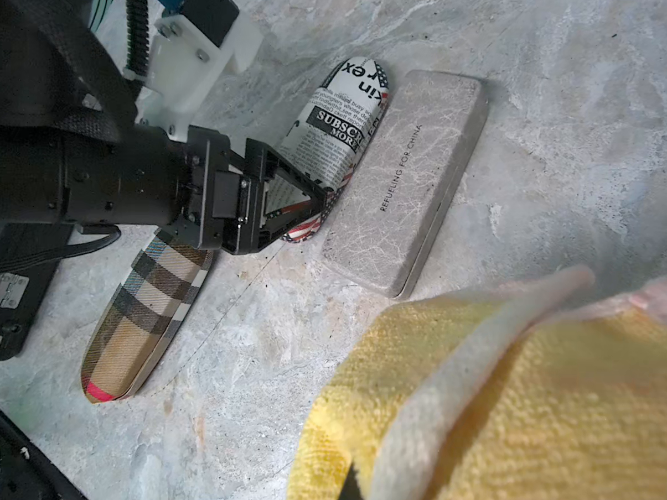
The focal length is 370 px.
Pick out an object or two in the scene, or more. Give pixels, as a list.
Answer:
- cloth [600, 423]

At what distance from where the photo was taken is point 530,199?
25.3cm

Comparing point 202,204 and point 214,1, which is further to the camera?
point 214,1

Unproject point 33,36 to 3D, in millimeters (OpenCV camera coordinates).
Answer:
(-112, -76, 166)

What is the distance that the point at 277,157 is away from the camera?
0.260 metres

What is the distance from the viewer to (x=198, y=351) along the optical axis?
35.6cm

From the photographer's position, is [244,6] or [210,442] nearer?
[210,442]

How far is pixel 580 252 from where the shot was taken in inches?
8.92

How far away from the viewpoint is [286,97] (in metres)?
0.407

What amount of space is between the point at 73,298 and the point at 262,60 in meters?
0.326

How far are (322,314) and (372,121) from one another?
0.158 m

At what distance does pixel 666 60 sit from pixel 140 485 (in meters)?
0.522

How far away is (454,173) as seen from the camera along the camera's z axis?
270 mm

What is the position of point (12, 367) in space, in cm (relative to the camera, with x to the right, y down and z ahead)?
(-36.1, 12.8, 48.8)

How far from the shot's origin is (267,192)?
0.260 metres

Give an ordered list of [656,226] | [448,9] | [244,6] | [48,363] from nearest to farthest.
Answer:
[656,226] < [448,9] < [48,363] < [244,6]

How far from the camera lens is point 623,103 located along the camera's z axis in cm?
24.3

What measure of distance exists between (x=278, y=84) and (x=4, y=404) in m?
0.451
